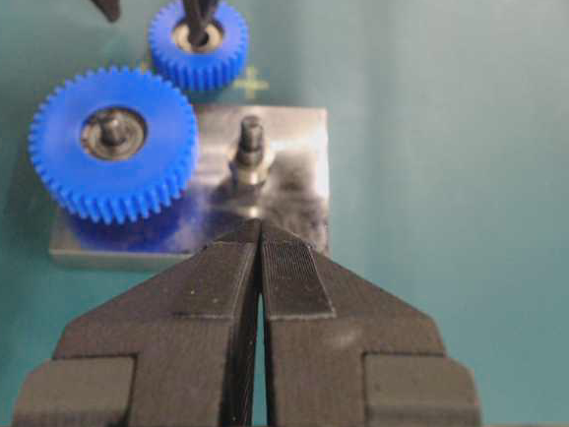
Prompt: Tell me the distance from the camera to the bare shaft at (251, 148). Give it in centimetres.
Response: roughly 31.1 cm

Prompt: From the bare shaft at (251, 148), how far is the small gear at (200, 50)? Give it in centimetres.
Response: roughly 11.5 cm

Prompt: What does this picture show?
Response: A dark gripper points toward a metal plate with an upright peg, with two blue gears nearby on a teal surface.

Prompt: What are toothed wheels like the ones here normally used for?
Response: Transmitting rotation between shafts.

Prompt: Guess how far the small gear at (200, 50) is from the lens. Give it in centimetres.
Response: roughly 39.4 cm

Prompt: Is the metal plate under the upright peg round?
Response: No, it has straight edges and square corners.

